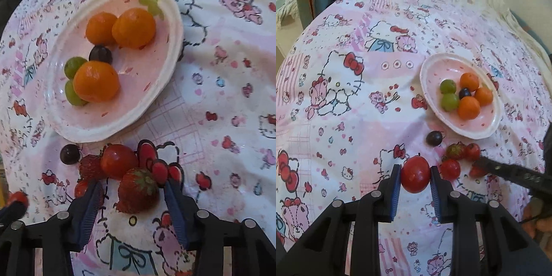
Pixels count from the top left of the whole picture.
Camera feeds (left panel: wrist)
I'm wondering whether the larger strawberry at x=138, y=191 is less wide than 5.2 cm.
Yes
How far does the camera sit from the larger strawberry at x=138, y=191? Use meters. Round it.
It's roughly 0.11 m from the lens.
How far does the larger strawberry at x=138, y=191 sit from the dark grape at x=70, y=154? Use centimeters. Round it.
The distance is about 10 cm.
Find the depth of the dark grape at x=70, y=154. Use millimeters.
That's 181 mm.
